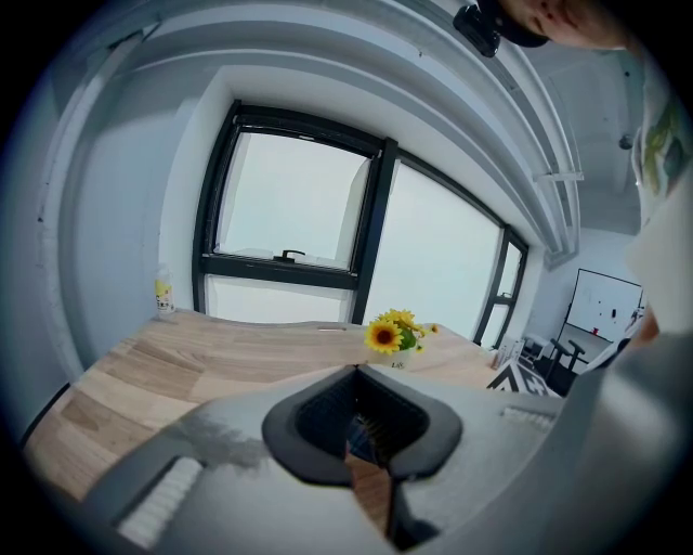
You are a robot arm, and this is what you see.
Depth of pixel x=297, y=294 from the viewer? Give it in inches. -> 35.3 inches
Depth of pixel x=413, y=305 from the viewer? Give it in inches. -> 46.3 inches
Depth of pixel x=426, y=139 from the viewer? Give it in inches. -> 27.4 inches
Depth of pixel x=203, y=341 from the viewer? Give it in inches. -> 14.2 inches
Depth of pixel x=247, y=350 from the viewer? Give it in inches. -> 15.5 inches
